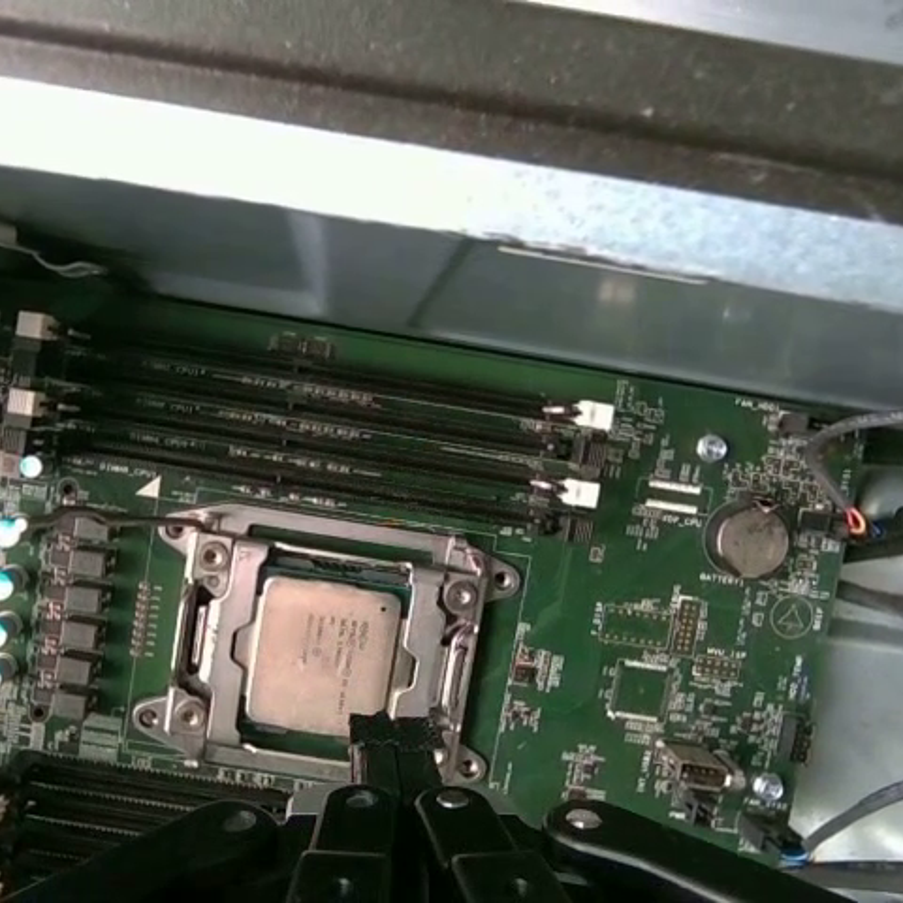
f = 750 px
The Euclidean distance from the coin battery near (744, 540) to the cpu cover near (202, 636) measures 15.3 cm.
The coin battery near (744, 540) has a width of 2.3 cm.
From where the picture was taken, the green motherboard near (648, 621) is about 21.3 cm away.
